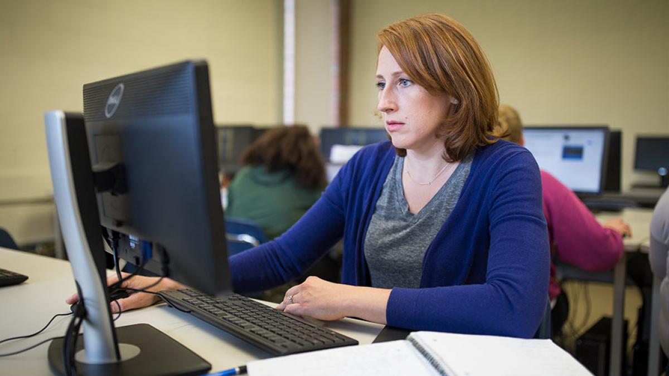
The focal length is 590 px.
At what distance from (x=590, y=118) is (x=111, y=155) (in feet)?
18.0

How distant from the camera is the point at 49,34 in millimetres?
3900

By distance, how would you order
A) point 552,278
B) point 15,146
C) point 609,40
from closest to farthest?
point 552,278
point 15,146
point 609,40

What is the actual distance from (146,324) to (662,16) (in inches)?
220

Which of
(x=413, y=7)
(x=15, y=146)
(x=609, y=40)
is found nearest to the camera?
(x=15, y=146)

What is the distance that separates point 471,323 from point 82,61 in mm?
3900

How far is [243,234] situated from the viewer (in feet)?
8.38

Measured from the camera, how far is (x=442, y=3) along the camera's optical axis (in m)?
6.22

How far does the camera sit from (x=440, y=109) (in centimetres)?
123

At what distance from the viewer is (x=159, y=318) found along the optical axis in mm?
1039

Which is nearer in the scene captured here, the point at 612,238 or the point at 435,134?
the point at 435,134

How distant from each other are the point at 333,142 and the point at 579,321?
222 centimetres

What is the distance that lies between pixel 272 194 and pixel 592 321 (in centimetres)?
223

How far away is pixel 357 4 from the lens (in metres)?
6.70

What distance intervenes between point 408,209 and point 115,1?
3789 millimetres

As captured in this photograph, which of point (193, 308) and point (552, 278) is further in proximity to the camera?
point (552, 278)

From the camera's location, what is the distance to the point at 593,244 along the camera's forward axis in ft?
6.52

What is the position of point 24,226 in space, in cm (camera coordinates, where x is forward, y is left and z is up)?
(390, 206, -26)

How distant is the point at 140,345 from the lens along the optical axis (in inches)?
34.1

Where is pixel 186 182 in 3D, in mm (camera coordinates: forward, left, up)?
(643, 163, 6)

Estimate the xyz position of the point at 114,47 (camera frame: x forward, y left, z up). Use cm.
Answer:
(431, 162, 104)

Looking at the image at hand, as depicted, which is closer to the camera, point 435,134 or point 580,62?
point 435,134

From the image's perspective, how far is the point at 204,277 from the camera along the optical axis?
2.14 ft
